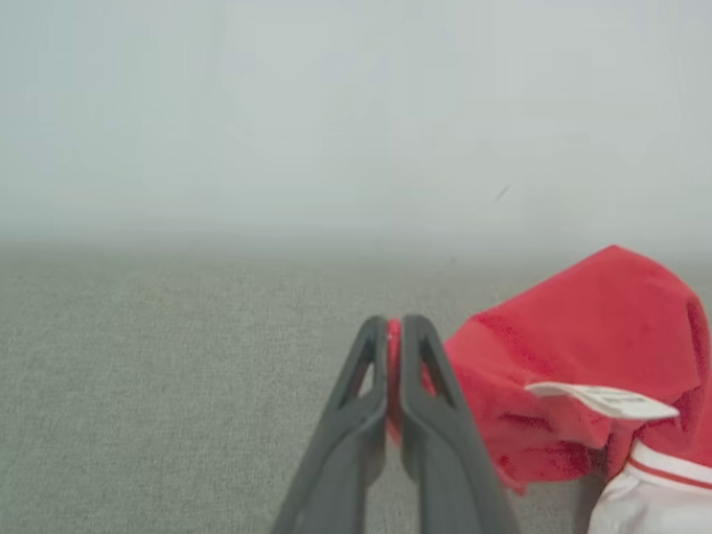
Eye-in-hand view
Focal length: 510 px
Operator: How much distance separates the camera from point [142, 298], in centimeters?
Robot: Approx. 34.9 centimeters
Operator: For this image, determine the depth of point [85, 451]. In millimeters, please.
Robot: Approx. 261 millimeters
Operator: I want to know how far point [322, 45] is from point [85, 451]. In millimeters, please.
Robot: Approx. 305 millimeters
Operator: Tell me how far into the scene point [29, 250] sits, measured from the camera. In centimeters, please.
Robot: Approx. 46.2 centimeters
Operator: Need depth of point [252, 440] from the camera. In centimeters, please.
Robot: Approx. 27.4 centimeters
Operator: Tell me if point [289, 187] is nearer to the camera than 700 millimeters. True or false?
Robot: True
